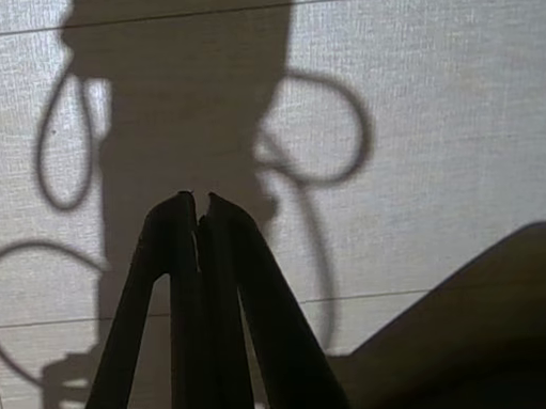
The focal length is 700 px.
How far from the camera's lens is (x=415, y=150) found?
1.533 feet

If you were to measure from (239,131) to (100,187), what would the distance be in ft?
0.311

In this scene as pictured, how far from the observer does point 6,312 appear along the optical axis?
1.503ft

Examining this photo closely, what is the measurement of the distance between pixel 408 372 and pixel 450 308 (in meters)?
0.056

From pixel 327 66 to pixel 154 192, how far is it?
0.131 meters

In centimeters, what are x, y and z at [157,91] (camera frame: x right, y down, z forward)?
(-7.1, -6.9, 42.6)

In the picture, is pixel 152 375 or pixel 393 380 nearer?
pixel 152 375

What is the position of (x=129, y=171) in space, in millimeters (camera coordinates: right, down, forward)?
(-92, -21, 440)

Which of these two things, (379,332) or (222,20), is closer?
(222,20)

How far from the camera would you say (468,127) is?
18.44 inches

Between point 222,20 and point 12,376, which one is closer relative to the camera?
point 222,20

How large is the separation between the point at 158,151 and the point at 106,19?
0.085 meters

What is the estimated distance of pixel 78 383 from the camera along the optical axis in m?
0.488

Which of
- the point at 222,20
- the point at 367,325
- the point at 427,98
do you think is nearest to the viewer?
the point at 222,20

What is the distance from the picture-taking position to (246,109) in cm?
44.0

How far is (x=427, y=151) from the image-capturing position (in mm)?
469

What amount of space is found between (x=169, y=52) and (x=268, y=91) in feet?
0.213

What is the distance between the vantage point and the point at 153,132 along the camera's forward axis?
0.434 m

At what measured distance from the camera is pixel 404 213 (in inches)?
18.91

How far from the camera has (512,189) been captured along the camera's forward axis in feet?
1.599

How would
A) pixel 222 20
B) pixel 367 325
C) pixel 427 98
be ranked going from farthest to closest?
1. pixel 367 325
2. pixel 427 98
3. pixel 222 20

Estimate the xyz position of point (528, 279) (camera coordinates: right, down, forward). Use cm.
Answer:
(16.8, 5.2, 51.2)

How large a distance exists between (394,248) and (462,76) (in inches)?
4.55
